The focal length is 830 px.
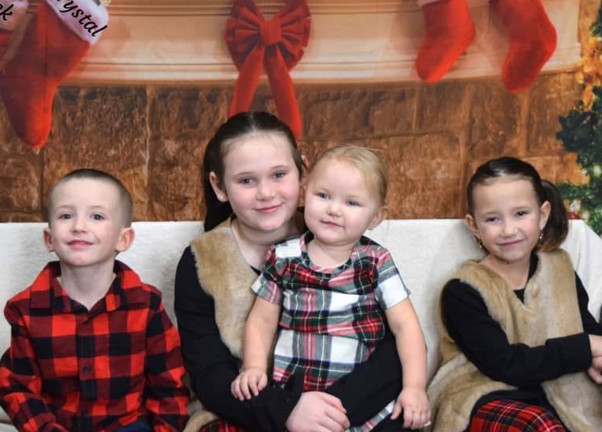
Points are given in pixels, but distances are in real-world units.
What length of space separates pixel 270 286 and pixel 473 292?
1.74 feet

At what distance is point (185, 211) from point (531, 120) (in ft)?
3.98

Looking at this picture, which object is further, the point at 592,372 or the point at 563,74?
the point at 563,74

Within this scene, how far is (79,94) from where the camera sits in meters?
2.72

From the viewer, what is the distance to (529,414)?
1925 millimetres

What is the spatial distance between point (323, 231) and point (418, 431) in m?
0.52

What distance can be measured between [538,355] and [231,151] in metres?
0.89

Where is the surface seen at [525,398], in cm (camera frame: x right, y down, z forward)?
(55, 45, 207)

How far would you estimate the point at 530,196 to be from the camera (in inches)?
84.3

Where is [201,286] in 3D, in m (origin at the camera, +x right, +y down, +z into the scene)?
(-0.25, 0.17, 2.05)

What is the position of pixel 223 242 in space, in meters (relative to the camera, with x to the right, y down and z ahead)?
(-0.19, 0.07, 2.07)

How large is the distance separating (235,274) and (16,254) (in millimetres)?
613

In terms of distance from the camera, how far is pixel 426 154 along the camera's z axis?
284 centimetres

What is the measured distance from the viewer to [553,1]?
111 inches

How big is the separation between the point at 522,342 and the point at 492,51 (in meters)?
1.12

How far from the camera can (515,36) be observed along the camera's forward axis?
2822mm

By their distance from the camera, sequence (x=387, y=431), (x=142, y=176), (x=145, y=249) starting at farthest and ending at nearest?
1. (x=142, y=176)
2. (x=145, y=249)
3. (x=387, y=431)

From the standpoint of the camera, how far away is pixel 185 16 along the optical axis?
107 inches

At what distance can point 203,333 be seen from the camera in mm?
2017

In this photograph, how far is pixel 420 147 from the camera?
2832 millimetres

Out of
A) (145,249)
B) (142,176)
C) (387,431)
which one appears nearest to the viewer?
(387,431)

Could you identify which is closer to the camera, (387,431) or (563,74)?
(387,431)

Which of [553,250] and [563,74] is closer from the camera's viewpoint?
[553,250]
